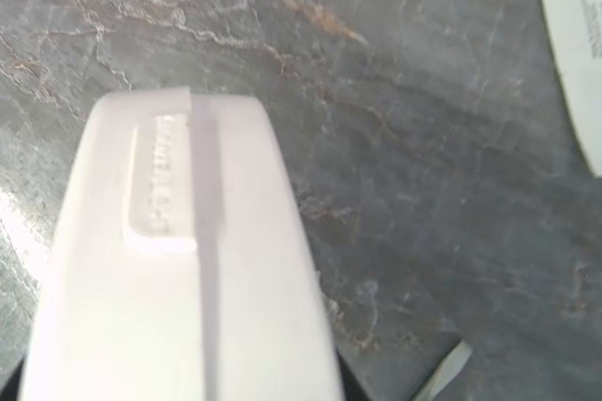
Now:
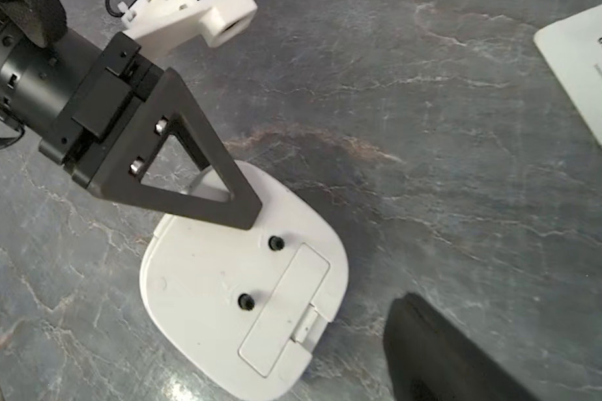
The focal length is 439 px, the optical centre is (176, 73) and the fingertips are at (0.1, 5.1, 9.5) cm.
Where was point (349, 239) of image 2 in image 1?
[292, 114]
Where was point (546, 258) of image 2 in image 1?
[481, 166]
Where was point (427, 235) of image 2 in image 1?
[376, 125]
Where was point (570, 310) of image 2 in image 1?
[487, 215]
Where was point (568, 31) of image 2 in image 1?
out of view
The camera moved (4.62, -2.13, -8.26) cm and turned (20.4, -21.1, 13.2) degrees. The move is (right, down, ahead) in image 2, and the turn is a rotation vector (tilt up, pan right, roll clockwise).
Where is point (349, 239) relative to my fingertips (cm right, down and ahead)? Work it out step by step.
Same point in image 1: (292, 114)
Lens distortion: small
Corrected for the turn = (292, 114) rotated by (-20.4, 21.1, -13.2) degrees = (550, 251)
Parallax in x = 550 - 349 = 201 px
Pixels from centre = 550 - 176 = 374 px
Depth = (focal length · move right - pixels from centre · move ahead) / parallax = (439 · 4.62 - 374 · (-8.26)) / 201 = (2028.18 - (-3089.24)) / 201 = 5117.42 / 201 = 25.5 cm
Right of the camera ≈ 10.0 cm
Down from the camera ≈ 9.1 cm
Offset = (right, down, depth) - fingertips = (10.0, 9.1, 25.5) - (0.1, 5.1, 9.5) = (9.9, 4.0, 16.0) cm
Would closing now pinch that exact spot? no
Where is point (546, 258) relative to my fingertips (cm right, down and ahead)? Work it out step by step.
Same point in image 1: (481, 166)
Lens distortion: small
Corrected for the turn = (481, 166) rotated by (-20.4, 21.1, -13.2) degrees = (977, 296)
Parallax in x = 977 - 546 = 431 px
Pixels from centre = 977 - 176 = 801 px
Depth = (focal length · move right - pixels from centre · move ahead) / parallax = (439 · 4.62 - 801 · (-8.26)) / 431 = (2028.18 - (-6616.26)) / 431 = 8644.44 / 431 = 20.1 cm
Right of the camera ≈ 17.0 cm
Down from the camera ≈ 8.0 cm
Offset = (right, down, depth) - fingertips = (17.0, 8.0, 20.1) - (0.1, 5.1, 9.5) = (16.9, 2.9, 10.6) cm
Would closing now pinch that exact spot? no
